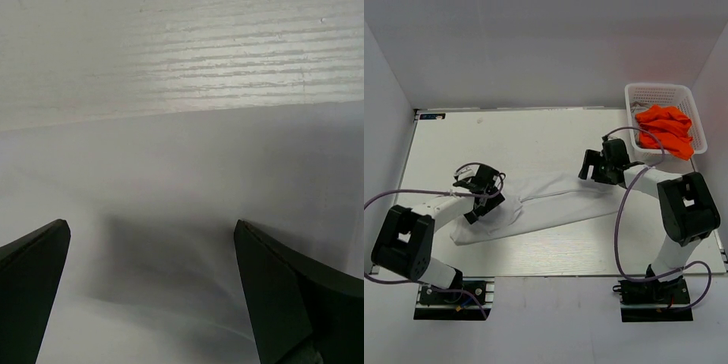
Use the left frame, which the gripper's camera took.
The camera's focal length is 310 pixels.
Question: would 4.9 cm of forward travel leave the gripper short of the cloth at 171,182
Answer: no

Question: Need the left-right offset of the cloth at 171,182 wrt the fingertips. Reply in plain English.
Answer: Looks like 1.0 cm right.

